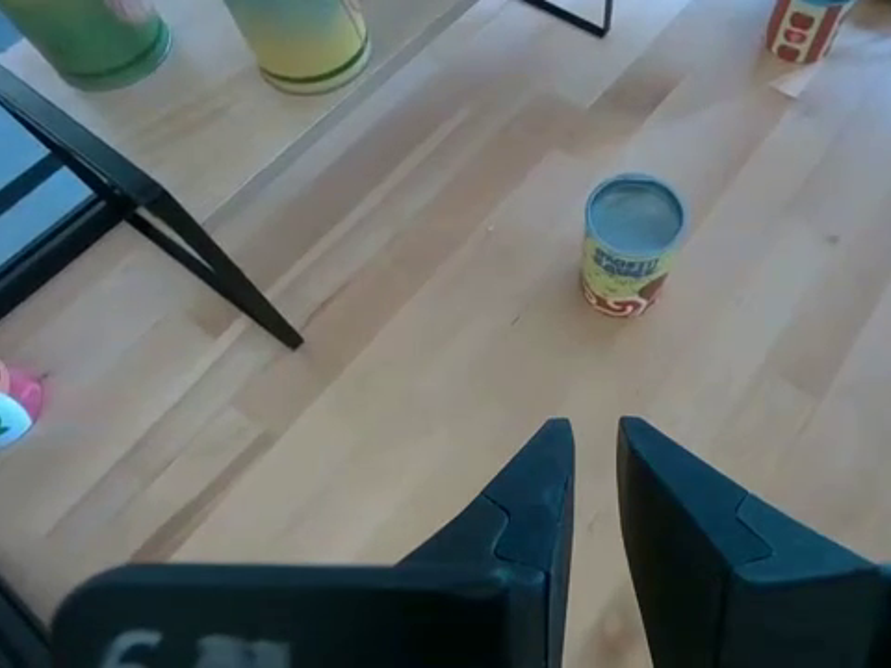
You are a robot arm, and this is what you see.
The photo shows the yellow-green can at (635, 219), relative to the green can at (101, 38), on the right.
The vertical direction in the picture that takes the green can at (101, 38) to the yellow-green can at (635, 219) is down.
